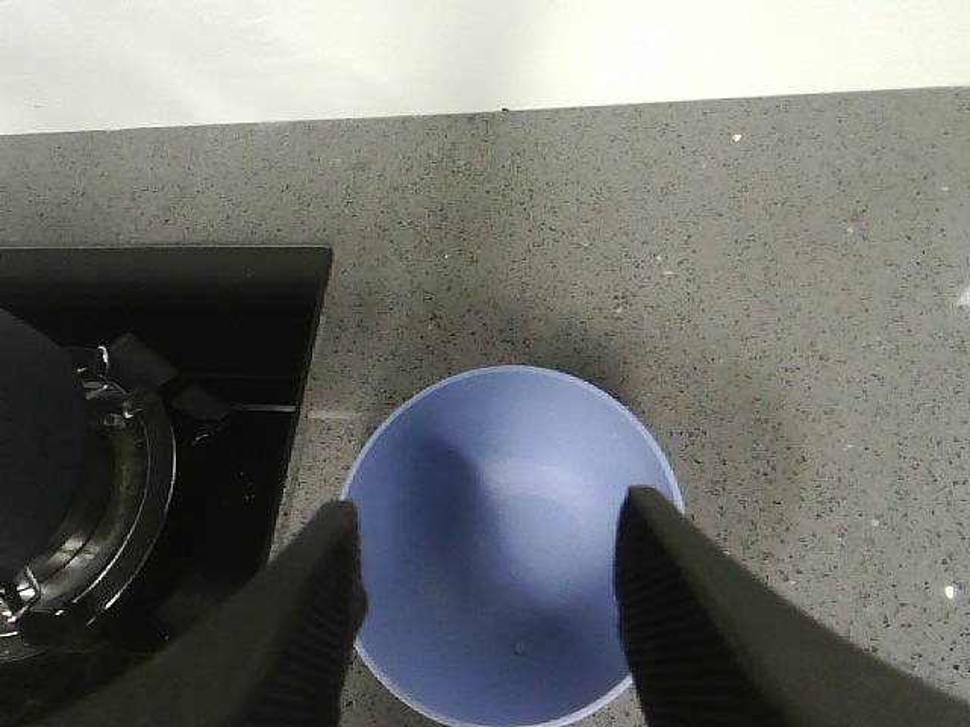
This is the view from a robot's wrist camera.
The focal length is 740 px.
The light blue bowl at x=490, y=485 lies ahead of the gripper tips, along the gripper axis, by 231 mm.
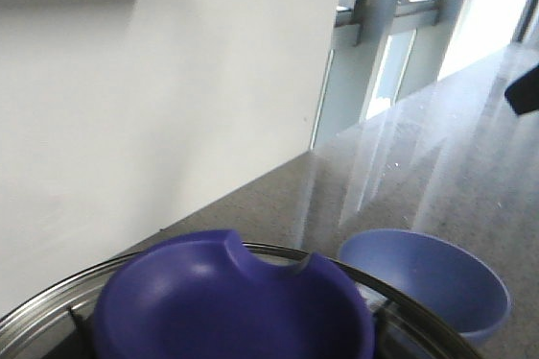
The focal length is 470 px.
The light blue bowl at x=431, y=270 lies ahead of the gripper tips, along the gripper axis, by 341 mm.
